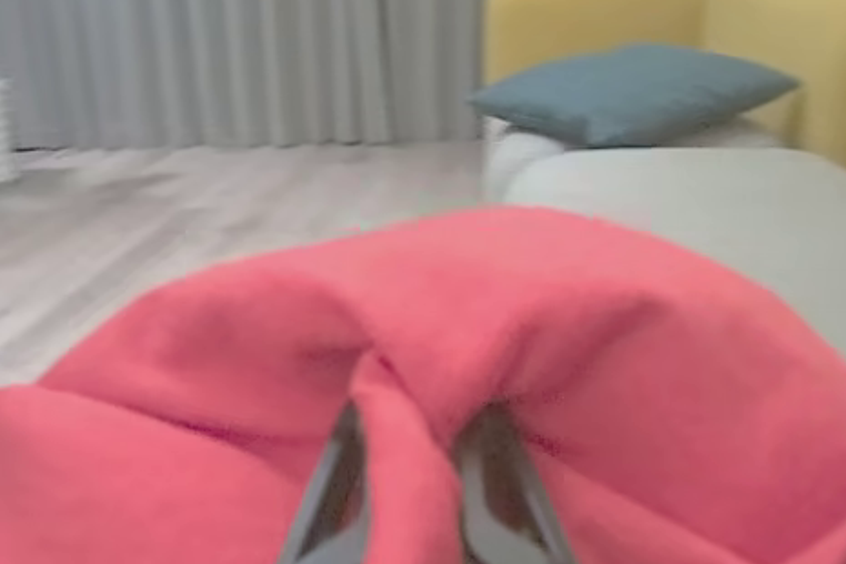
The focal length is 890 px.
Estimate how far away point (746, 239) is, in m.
1.016
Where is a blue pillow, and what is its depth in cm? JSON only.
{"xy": [632, 97], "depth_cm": 163.5}
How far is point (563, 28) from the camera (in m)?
2.713
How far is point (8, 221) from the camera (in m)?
2.720
